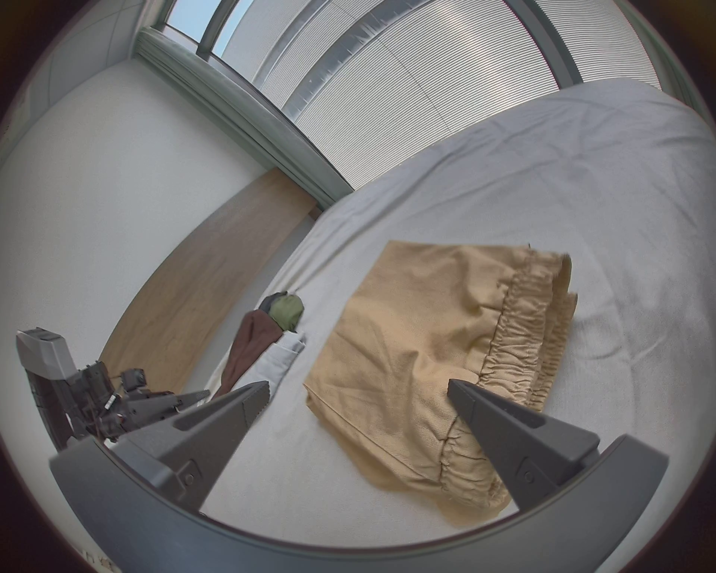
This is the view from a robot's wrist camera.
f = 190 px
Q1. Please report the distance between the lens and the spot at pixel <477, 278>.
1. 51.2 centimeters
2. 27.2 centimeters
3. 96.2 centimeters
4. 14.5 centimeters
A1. 4

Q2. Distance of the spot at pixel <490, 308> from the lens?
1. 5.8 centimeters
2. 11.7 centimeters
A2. 2

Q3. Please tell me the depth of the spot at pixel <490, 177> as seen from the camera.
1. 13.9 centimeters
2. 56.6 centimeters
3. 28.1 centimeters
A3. 3

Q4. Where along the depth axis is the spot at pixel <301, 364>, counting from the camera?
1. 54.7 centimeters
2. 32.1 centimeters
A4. 2

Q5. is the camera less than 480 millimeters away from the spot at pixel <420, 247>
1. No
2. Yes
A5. 2

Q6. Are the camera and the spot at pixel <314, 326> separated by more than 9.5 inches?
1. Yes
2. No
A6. 1

